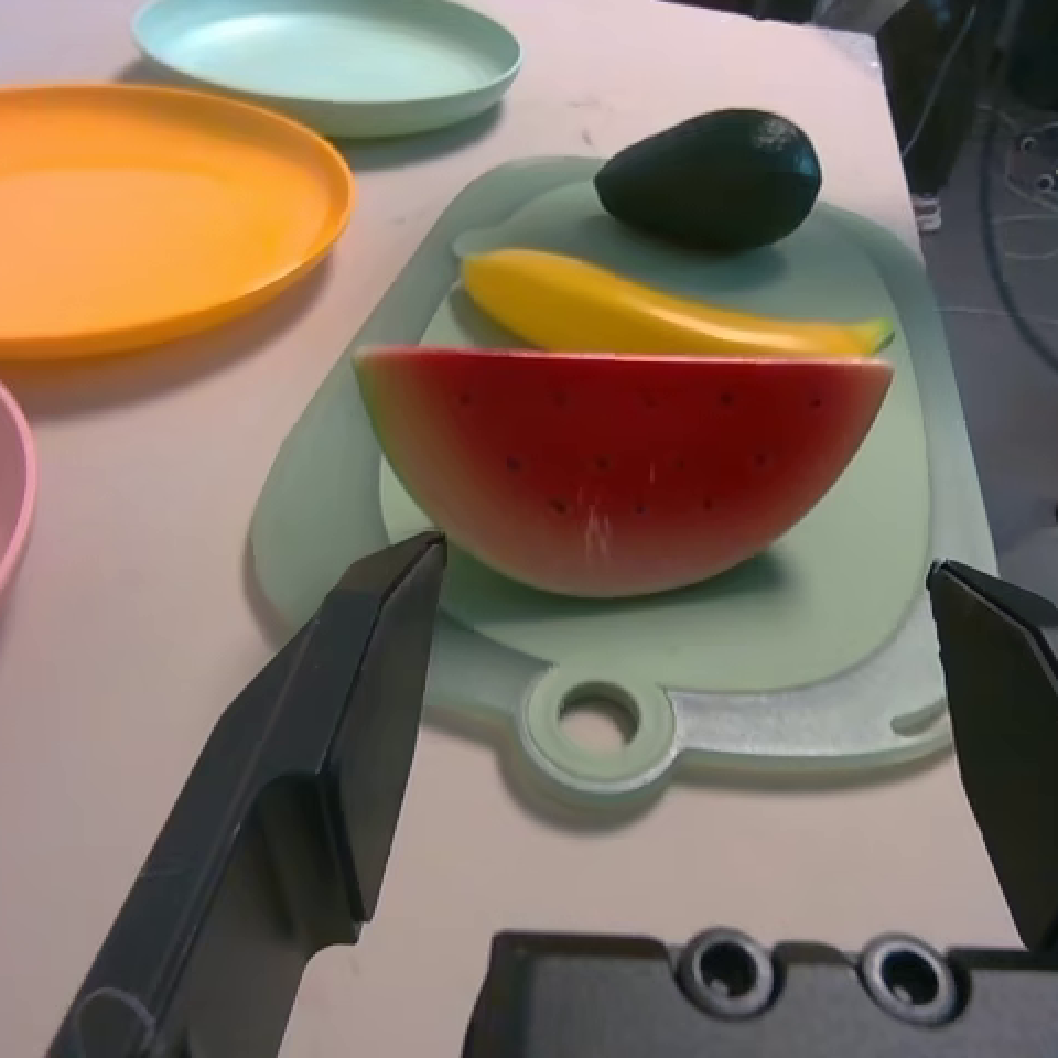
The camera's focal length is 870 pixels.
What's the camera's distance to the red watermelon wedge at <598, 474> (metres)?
0.196 metres
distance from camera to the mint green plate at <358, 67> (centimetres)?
47.8 centimetres
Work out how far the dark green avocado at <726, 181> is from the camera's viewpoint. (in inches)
13.4 inches
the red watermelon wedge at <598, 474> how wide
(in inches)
2.3 inches
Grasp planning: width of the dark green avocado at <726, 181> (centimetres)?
5.2 centimetres
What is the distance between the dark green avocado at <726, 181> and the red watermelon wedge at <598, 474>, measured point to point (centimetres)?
19.7 centimetres
